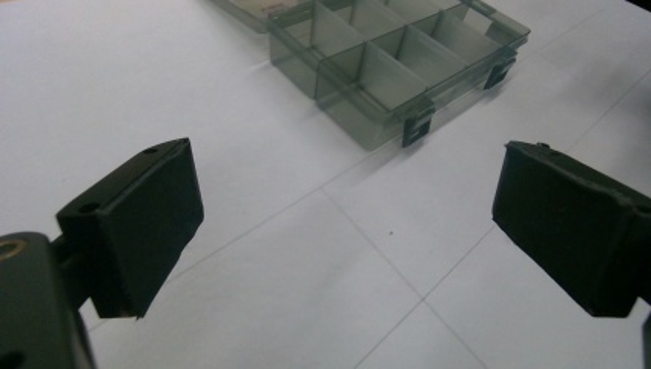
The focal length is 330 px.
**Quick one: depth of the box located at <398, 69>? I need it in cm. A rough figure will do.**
24

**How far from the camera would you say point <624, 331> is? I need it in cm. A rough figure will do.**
20

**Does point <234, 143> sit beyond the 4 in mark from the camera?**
Yes

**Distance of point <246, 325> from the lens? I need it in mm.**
170

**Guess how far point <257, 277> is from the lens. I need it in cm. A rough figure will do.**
18

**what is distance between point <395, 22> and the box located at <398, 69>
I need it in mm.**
68

